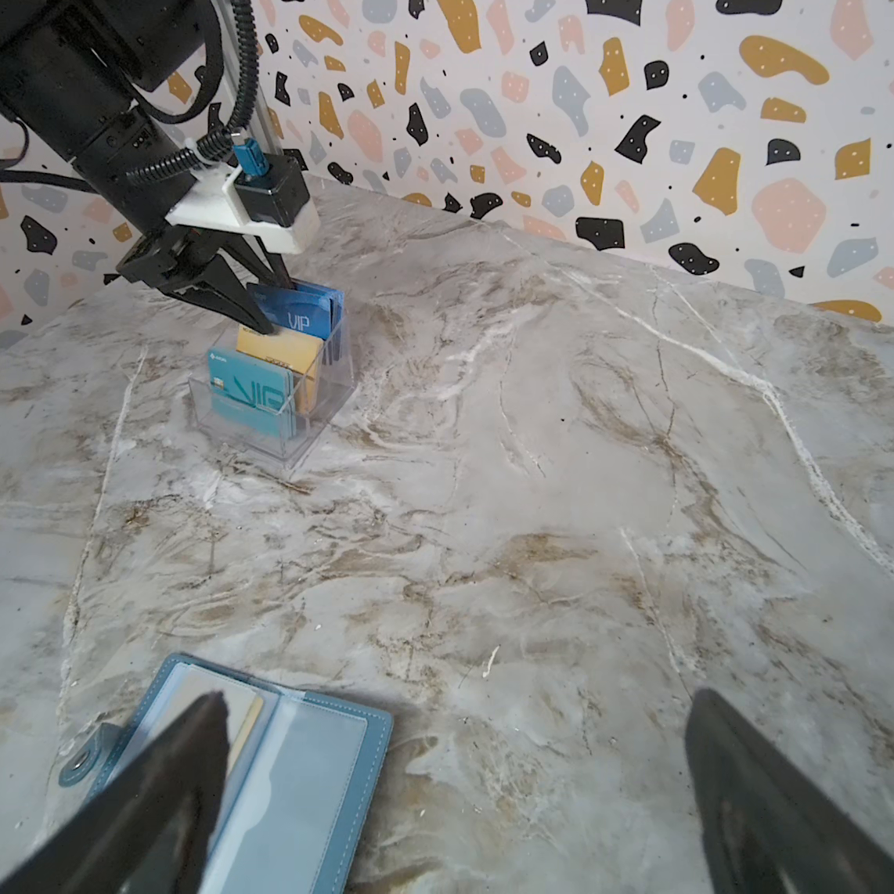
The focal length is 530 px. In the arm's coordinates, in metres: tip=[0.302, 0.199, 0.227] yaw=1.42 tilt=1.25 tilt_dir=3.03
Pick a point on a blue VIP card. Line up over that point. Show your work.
Blue VIP card: pixel (247, 383)
Where the gripper would land: (512, 882)
Offset right in the picture: about -0.190 m
Offset up in the picture: about 0.285 m
Picture right, in the arm's axes = (cos(yaw), sin(yaw)) = (cos(1.42), sin(1.42)) = (0.150, 0.989)
Picture up, in the arm's axes = (-sin(yaw), cos(yaw)) = (-0.989, 0.150)
Move = offset right * picture right + offset up * picture up = -0.190 * (0.150, 0.989) + 0.285 * (-0.989, 0.150) = (-0.310, -0.145) m
New position = tip + move = (0.302, 0.199) + (-0.310, -0.145) = (-0.008, 0.054) m
Length of the move = sqrt((-0.310)^2 + (-0.145)^2) = 0.342 m
Lined up to begin with (within 0.02 m)? 0.342 >= 0.02, so no
